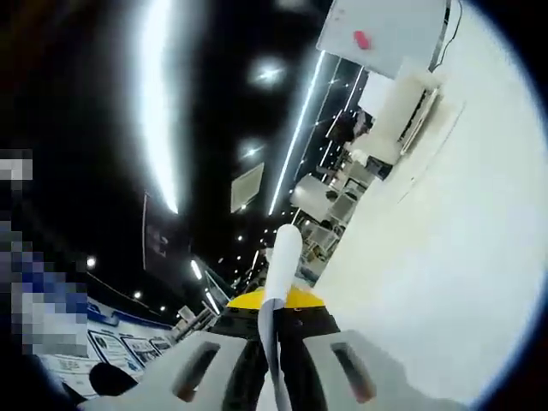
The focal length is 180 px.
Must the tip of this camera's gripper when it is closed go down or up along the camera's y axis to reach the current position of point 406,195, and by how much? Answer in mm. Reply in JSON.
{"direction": "up", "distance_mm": 82}

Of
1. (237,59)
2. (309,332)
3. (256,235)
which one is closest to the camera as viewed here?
(309,332)

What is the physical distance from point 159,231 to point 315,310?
0.89 meters

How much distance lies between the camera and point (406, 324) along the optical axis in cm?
10.4

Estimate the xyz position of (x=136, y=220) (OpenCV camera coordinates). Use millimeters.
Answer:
(-1954, 171, 2014)

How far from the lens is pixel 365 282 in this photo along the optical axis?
26.0cm

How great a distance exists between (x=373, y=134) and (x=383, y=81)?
14.59 inches

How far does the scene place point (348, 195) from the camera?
2675mm

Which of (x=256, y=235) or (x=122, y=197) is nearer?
(x=122, y=197)

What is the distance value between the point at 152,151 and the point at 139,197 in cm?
75.1

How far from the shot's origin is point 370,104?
2.198 feet

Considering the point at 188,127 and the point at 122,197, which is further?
the point at 188,127

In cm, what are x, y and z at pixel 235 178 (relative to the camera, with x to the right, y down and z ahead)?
(-66.5, -51.5, 303.5)

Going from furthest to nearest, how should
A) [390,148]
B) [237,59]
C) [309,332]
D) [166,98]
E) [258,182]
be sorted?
[258,182]
[237,59]
[166,98]
[390,148]
[309,332]

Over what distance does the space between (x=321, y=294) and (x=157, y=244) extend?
2.689ft

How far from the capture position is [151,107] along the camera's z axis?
1.27 m

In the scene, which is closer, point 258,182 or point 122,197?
point 122,197

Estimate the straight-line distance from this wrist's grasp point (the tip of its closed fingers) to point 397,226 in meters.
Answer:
0.26

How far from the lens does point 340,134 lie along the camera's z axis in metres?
2.65

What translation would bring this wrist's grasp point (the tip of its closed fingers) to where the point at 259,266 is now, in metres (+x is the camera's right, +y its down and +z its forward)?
(-0.465, 1.739, 5.232)

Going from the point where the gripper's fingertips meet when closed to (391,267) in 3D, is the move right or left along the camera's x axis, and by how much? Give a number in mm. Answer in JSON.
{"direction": "right", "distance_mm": 156}

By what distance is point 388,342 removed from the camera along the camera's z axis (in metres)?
0.11

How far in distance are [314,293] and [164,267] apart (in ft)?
2.63

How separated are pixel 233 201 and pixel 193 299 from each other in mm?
2911

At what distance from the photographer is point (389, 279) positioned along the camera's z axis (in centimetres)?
19.5

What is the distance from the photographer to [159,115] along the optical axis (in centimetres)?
138.1

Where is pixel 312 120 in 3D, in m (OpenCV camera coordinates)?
(1.043, -2.400, 4.435)
